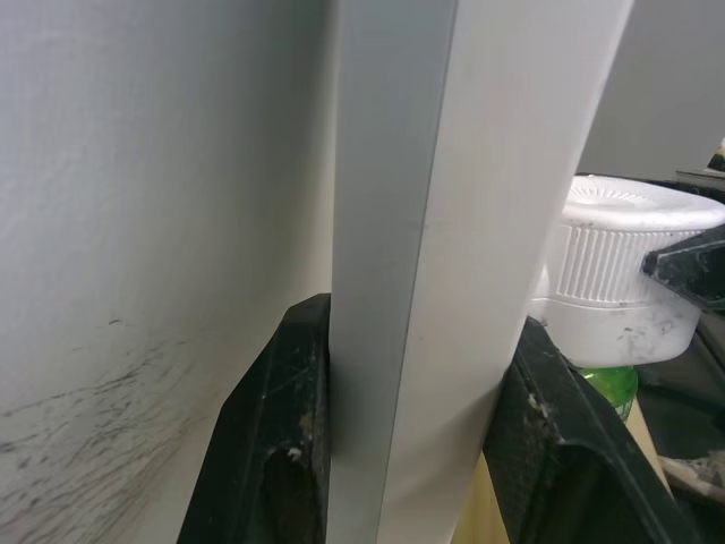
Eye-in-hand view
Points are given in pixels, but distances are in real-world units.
The spot at pixel (538, 524) lies at a distance from the spot at pixel (59, 24) of about 9.7 centimeters.
Measured from the camera, the spot at pixel (538, 524) is 6.4 centimeters away.
From where the picture was taken, the spot at pixel (177, 411) is about 10.3 centimeters away.
The distance between the camera and the spot at pixel (110, 313) comes out to 7.9 centimeters.
Of the spot at pixel (576, 447) and the spot at pixel (87, 500), the one sitting further away is the spot at pixel (87, 500).
Looking through the camera, the spot at pixel (119, 261) is about 7.8 centimeters away.
